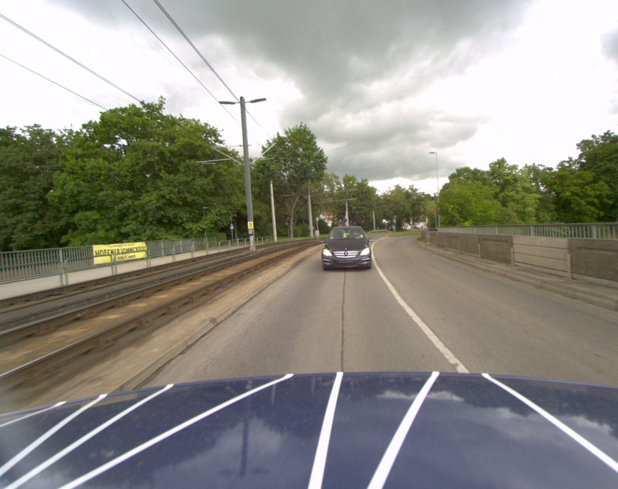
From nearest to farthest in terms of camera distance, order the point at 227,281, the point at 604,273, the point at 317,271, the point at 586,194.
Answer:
1. the point at 604,273
2. the point at 227,281
3. the point at 317,271
4. the point at 586,194

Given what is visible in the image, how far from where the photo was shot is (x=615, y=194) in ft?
145

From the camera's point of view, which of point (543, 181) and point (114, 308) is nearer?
point (114, 308)

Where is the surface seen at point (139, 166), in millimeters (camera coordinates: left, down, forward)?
(13651, -6384, 24646)

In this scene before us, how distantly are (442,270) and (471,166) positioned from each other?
40623 mm

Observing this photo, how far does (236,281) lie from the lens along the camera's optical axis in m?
8.80

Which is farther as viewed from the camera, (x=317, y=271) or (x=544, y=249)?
(x=317, y=271)

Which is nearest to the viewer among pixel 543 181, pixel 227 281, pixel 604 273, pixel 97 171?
pixel 604 273

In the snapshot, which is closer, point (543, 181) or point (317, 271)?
point (317, 271)

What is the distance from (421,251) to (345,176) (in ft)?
159

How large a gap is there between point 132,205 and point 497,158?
4921 centimetres

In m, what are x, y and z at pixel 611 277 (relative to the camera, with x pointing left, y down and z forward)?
(-5.49, 0.60, 4.57)

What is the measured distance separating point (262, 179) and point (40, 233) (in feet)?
75.7

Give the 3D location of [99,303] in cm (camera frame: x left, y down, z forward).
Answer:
(447, 124, 678)

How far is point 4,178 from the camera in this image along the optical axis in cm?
3038

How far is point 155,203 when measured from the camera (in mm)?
24476

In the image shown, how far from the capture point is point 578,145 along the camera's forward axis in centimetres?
5839

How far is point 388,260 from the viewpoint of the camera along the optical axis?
1153 cm

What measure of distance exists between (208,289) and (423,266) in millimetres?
7013

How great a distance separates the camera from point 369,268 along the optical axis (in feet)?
31.9

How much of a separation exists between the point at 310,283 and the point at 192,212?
2196 centimetres

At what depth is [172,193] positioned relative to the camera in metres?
24.9

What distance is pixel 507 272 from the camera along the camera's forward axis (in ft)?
23.2
